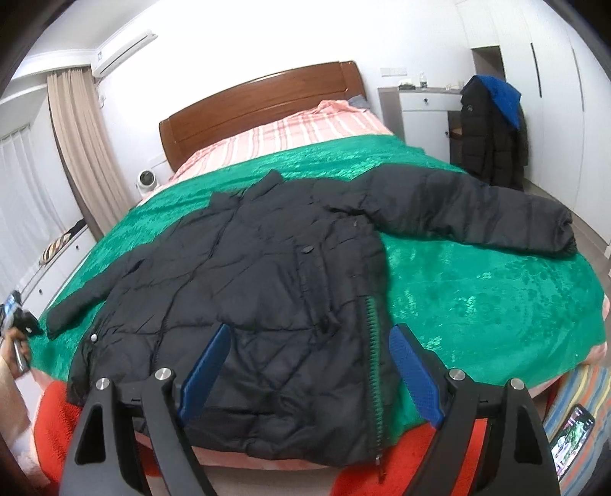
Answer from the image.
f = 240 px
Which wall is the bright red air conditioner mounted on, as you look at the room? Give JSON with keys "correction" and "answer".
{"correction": "The air conditioner is white, not bright red.", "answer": "It is mounted high on the wall at the left, near the curtain."}
Check whether the spot at pixel (400, 118) lies at a greater depth than the spot at pixel (364, 361).
Yes
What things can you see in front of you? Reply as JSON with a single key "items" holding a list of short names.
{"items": ["black padded jacket", "bed", "green cover", "wooden headboard", "striped bedding", "curtains", "air conditioner", "white wardrobe", "dark coat", "phone", "red fabric", "gripper fingers"]}
How far away from the viewer does the headboard @ (260, 103) sit (metres)? No need to be exact.
1.66 m
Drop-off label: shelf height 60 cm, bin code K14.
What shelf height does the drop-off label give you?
60 cm
What's the depth to the spot at pixel (368, 204) (metres)? No need to be exact.
0.35 m
Which is at less depth: the spot at pixel (366, 446) or the whole jacket @ (266, 290)?
The spot at pixel (366, 446)
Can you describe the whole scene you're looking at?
I'm looking at a bedroom where a black padded jacket is spread out on a bed with a green cover, one sleeve stretched to the right. Behind it are pink striped bedding and a wooden headboard, with curtains on the left and white wardrobes on the right. My dark gripper fingers with blue pads are in the foreground, and part of a person's hand shows at the left edge.
